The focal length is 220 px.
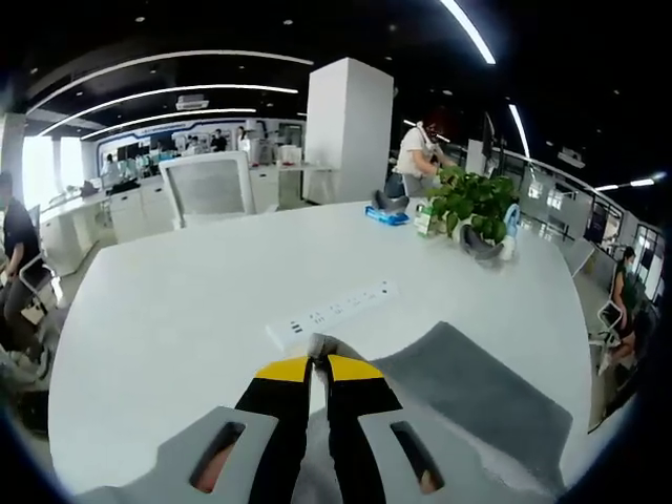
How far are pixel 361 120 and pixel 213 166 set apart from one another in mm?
2991

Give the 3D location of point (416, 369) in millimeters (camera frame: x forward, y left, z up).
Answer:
(266, -127, -160)

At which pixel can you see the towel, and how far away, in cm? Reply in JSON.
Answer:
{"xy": [473, 394], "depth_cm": 21.2}

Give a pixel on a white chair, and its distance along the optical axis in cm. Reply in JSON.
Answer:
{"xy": [210, 187], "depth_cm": 86.5}

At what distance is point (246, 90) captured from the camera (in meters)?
4.62

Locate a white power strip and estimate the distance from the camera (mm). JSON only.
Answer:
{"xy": [334, 312], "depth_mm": 377}

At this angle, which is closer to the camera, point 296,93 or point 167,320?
point 167,320

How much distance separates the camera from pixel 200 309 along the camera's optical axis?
13.60 inches

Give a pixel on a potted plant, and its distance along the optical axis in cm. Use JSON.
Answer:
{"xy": [469, 205], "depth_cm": 61.7}

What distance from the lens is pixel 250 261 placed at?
0.51m

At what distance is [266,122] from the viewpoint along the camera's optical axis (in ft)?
18.45

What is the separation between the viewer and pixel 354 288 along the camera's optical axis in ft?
1.46

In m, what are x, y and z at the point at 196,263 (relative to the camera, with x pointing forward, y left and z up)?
(0.482, 0.317, -0.020)

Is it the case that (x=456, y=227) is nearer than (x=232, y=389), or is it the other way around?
(x=232, y=389)

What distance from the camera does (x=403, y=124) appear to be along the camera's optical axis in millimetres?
3832

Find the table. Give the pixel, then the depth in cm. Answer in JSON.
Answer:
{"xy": [179, 305], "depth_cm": 34.4}

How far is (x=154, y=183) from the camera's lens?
6.264ft

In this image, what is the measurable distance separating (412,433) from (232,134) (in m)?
6.84

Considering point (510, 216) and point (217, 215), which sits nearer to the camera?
point (510, 216)

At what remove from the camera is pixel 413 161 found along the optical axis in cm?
147.9

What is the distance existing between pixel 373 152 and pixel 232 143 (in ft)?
14.06

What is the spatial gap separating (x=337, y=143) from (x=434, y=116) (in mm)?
2909
